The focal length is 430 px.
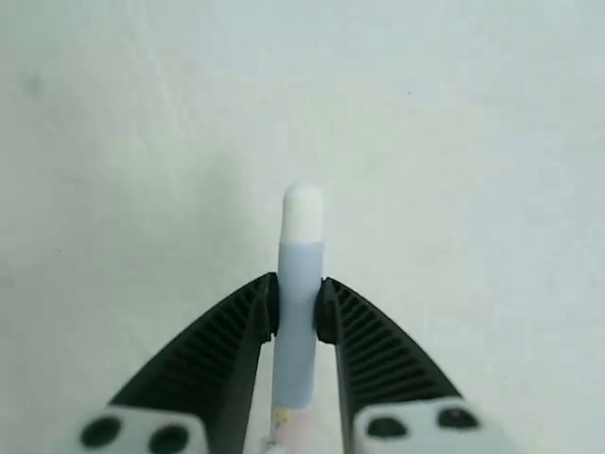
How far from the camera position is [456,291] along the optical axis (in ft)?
0.56

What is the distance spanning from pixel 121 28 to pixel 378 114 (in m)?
0.10

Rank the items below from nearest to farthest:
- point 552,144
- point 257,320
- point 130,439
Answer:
point 130,439 < point 257,320 < point 552,144

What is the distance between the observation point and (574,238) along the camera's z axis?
167 millimetres

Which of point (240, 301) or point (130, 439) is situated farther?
point (240, 301)

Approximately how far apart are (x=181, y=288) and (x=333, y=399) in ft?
0.25

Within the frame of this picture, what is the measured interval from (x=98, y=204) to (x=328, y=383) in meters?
0.12

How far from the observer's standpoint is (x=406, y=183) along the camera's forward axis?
0.544 feet

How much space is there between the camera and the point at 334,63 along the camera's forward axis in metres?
0.16

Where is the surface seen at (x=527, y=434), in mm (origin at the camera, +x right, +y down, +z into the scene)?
(90, 86, 177)

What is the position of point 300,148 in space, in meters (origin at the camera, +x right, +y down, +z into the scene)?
(-0.004, -0.030, 0.165)

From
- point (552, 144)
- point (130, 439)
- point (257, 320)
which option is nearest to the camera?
point (130, 439)

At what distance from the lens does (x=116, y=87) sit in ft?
0.54

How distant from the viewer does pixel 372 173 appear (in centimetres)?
16.6

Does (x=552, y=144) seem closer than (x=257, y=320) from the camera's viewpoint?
No

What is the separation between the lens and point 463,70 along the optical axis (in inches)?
6.29

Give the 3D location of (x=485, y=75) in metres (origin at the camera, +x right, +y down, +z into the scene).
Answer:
(0.065, -0.057, 0.160)

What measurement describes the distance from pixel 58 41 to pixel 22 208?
66mm

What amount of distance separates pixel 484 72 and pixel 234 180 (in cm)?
10.3

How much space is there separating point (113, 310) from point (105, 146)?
0.07m

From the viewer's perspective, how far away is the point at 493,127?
162 millimetres

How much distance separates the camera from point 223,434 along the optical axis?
0.270 ft

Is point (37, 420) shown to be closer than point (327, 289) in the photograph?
No
